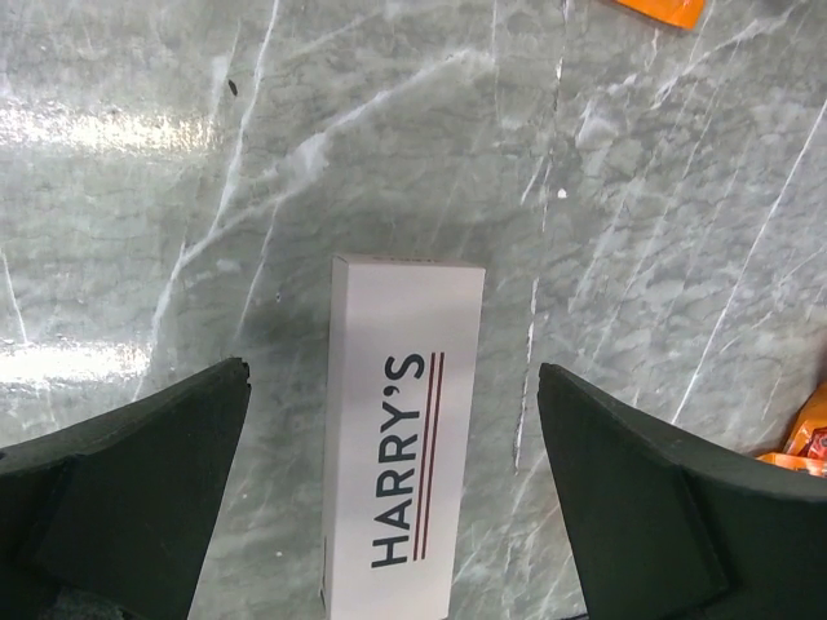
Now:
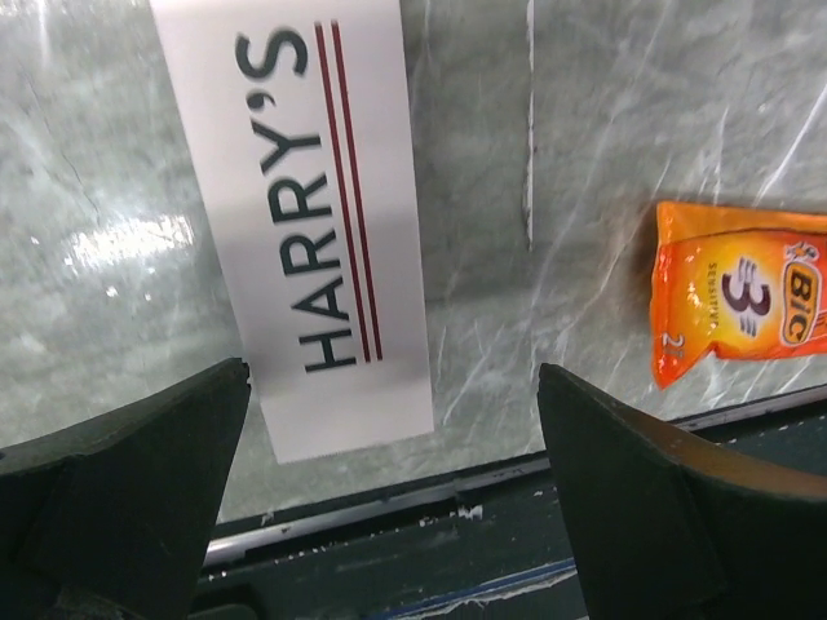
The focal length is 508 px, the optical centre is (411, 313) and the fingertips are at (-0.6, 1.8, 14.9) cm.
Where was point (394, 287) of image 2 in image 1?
[442, 507]
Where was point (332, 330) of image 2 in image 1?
[396, 536]
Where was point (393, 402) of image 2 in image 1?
[425, 592]
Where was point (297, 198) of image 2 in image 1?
[397, 447]
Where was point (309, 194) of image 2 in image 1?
[404, 445]
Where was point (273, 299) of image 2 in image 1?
[363, 512]
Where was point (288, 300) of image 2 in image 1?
[373, 514]
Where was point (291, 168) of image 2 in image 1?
[398, 429]
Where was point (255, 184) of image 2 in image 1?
[374, 438]
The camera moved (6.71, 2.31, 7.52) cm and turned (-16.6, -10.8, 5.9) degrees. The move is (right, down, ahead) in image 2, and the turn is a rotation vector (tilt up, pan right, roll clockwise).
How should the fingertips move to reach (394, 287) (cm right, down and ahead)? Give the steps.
In image 1: (442, 507)
Lens distortion: small
Without the rotation = (442, 507) rotated by (16.6, 10.8, -5.9) degrees = (548, 346)
Shift in x = 548 - 394 = 154 px
Pixels from centre = 548 - 411 = 137 px
Depth = (focal length × move right - pixels from centre × move ahead) / shift = (508 × 6.71 - 137 × 7.52) / 154 = (3408.68 - 1030.24) / 154 = 2378.44 / 154 = 15.4 cm
Right of the camera = (x - centre x) × depth / focal length = (394 - 411) × 15.4 / 508 = -0.5 cm
Down from the camera = (y - centre y) × depth / focal length = (287 - 313) × 15.4 / 508 = -0.8 cm
From the fingertips = (right, down, depth) - fingertips = (-0.5, -0.8, 15.4) - (-0.6, 1.8, 14.9) = (0.1, -2.6, 0.5) cm
If I closed now, would that point be between the fingertips? no
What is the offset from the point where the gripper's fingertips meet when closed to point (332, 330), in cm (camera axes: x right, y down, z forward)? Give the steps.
In image 1: (396, 536)
Lens distortion: small
Without the rotation = (396, 536) rotated by (16.6, 10.8, -5.9) degrees = (505, 374)
Shift in x = 505 - 332 = 173 px
Pixels from centre = 505 - 411 = 94 px
Depth = (focal length × move right - pixels from centre × move ahead) / shift = (508 × 6.71 - 94 × 7.52) / 173 = (3408.68 - 706.88) / 173 = 2701.8 / 173 = 15.6 cm
Right of the camera = (x - centre x) × depth / focal length = (332 - 411) × 15.6 / 508 = -2.4 cm
Down from the camera = (y - centre y) × depth / focal length = (330 - 313) × 15.6 / 508 = 0.5 cm
From the fingertips = (right, down, depth) - fingertips = (-2.4, 0.5, 15.6) - (-0.6, 1.8, 14.9) = (-1.8, -1.3, 0.7) cm
If I closed now, would that point be between the fingertips? maybe
